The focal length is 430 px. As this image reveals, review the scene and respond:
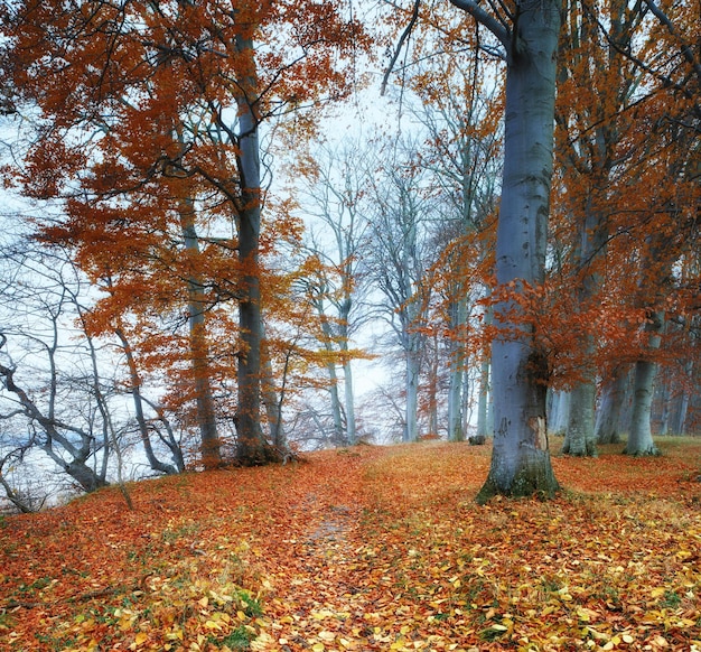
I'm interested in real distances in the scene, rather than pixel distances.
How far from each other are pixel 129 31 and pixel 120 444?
8799 millimetres

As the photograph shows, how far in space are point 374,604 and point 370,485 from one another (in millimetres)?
4551

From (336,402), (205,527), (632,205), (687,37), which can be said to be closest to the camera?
(205,527)

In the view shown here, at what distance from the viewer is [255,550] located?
432cm

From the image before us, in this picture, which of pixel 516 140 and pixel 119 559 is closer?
pixel 119 559

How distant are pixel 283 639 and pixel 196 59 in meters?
8.34

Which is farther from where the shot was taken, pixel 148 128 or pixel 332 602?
pixel 148 128

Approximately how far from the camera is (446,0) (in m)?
6.19

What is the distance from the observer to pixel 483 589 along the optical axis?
3191 millimetres

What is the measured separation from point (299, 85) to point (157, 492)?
318 inches

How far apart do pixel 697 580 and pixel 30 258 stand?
12.4 m

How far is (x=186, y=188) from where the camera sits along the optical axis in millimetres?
8703

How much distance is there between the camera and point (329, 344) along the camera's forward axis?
13.6 meters

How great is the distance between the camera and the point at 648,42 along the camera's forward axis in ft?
25.7

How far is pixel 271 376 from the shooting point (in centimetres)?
1050

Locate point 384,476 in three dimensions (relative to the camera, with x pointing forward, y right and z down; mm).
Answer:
(8508, 679, 2995)

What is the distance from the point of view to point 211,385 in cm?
1017

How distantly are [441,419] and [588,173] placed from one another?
2140 cm

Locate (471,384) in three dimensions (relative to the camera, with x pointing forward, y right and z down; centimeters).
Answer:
(2298, 653, 316)

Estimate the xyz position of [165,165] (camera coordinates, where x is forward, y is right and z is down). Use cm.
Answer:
(761, -330, -286)

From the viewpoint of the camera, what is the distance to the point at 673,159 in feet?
27.3

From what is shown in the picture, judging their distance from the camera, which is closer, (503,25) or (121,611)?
(121,611)

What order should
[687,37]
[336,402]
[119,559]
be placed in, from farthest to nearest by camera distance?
1. [336,402]
2. [687,37]
3. [119,559]
